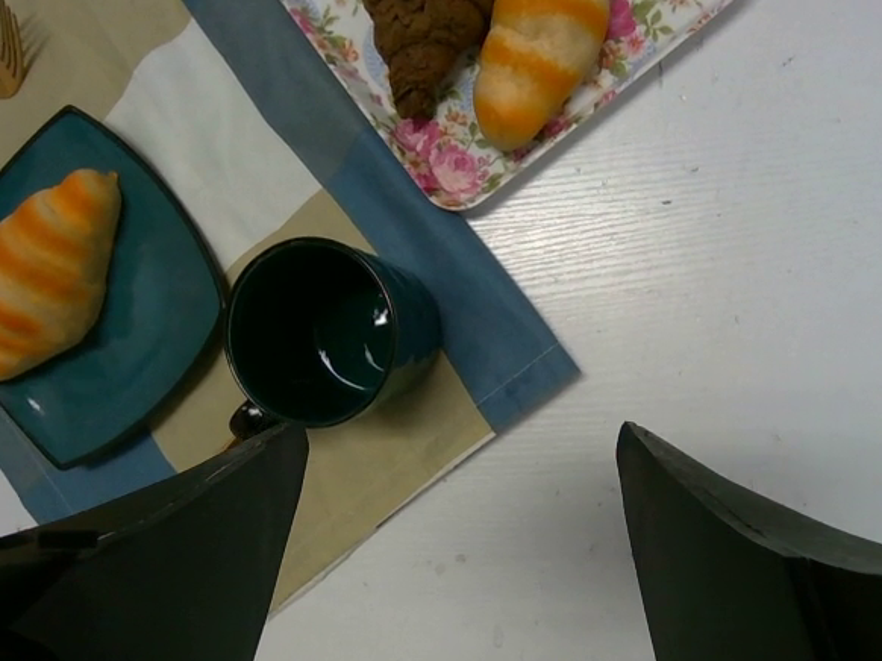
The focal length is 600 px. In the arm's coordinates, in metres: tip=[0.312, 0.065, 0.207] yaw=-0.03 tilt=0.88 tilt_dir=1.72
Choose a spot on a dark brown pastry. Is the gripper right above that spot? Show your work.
Dark brown pastry: pixel (422, 37)
Spot straight below the gripper: (544, 394)
Gap right in the image ≈ -0.060 m
Gap up in the image ≈ 0.185 m
Image right, in the arm's axes = (cos(yaw), sin(yaw)) = (cos(-0.03), sin(-0.03)) = (1.000, -0.030)
Image up, in the arm's axes = (-sin(yaw), cos(yaw)) = (0.030, 1.000)
Move = gap right × image right + gap up × image up = -0.060 × (1.000, -0.030) + 0.185 × (0.030, 1.000) = (-0.054, 0.187) m
Goal = tip + move = (0.312, 0.065) + (-0.054, 0.187) = (0.258, 0.252) m
Distance to move = √((-0.054)² + 0.187²) = 0.195 m
Lined up (within 0.02 m)? 0.195 ≥ 0.02, so no
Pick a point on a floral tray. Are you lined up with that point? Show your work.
Floral tray: pixel (443, 152)
Spot straight below the gripper: (544, 394)
Gap right in the image ≈ -0.060 m
Gap up in the image ≈ 0.138 m
Image right, in the arm's axes = (cos(yaw), sin(yaw)) = (cos(-0.03), sin(-0.03)) = (1.000, -0.030)
Image up, in the arm's axes = (-sin(yaw), cos(yaw)) = (0.030, 1.000)
Move = gap right × image right + gap up × image up = -0.060 × (1.000, -0.030) + 0.138 × (0.030, 1.000) = (-0.056, 0.140) m
Goal = tip + move = (0.312, 0.065) + (-0.056, 0.140) = (0.256, 0.205) m
Distance to move = √((-0.056)² + 0.140²) = 0.151 m
Lined up (within 0.02 m)? 0.151 ≥ 0.02, so no
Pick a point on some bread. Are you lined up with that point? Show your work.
Bread: pixel (58, 235)
Spot straight below the gripper: (544, 394)
Gap right in the image ≈ -0.283 m
Gap up in the image ≈ 0.091 m
Image right, in the arm's axes = (cos(yaw), sin(yaw)) = (cos(-0.03), sin(-0.03)) = (1.000, -0.030)
Image up, in the arm's axes = (-sin(yaw), cos(yaw)) = (0.030, 1.000)
Move = gap right × image right + gap up × image up = -0.283 × (1.000, -0.030) + 0.091 × (0.030, 1.000) = (-0.280, 0.099) m
Goal = tip + move = (0.312, 0.065) + (-0.280, 0.099) = (0.032, 0.164) m
Distance to move = √((-0.280)² + 0.099²) = 0.297 m
Lined up (within 0.02 m)? 0.297 ≥ 0.02, so no
